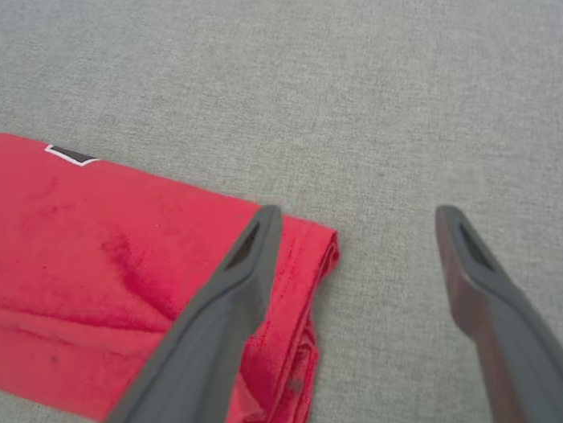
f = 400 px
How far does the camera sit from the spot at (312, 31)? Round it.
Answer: 11 inches
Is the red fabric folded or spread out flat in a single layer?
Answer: Folded
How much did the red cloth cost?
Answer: The photo can't tell
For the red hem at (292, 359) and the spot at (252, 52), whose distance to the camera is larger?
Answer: The spot at (252, 52)
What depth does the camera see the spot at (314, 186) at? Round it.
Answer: 9 inches
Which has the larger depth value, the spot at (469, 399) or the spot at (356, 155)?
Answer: The spot at (356, 155)
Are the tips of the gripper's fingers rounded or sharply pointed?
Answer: Rounded
